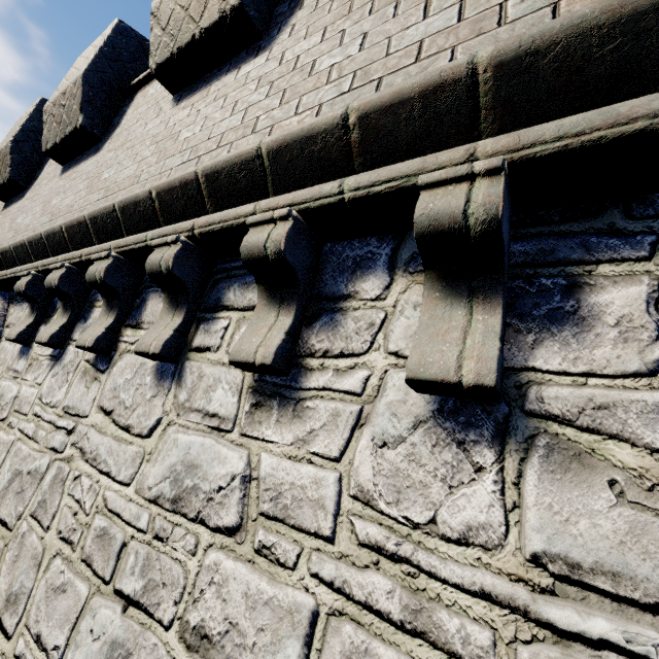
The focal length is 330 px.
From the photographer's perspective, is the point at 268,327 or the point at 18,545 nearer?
the point at 268,327

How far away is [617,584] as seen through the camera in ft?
2.94

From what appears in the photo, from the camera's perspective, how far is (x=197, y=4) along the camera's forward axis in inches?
116

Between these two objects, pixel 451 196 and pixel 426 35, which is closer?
pixel 451 196

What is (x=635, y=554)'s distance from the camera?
0.90 m

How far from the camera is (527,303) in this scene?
4.22 feet

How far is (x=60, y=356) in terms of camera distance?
3.35 meters

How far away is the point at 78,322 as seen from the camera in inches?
136

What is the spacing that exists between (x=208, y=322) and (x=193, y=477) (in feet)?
3.25

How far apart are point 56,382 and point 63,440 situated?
2.55ft

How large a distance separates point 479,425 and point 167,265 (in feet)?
6.93

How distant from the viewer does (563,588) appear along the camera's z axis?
943mm

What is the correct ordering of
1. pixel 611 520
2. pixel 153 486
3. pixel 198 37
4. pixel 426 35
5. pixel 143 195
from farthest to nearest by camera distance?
pixel 198 37, pixel 143 195, pixel 153 486, pixel 426 35, pixel 611 520

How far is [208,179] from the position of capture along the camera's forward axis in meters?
2.28

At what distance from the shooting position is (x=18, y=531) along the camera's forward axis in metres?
2.50

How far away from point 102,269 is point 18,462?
1897 millimetres

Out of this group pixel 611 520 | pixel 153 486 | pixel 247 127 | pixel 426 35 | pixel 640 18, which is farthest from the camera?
pixel 247 127

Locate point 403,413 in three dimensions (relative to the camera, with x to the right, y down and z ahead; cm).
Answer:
(31, 35, 137)

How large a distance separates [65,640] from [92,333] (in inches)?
81.3

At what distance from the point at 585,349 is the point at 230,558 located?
5.58 ft

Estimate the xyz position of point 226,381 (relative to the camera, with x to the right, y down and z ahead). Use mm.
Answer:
(-621, 312, 1979)

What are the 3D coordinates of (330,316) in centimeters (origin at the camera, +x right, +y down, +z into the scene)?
(0, -7, 177)
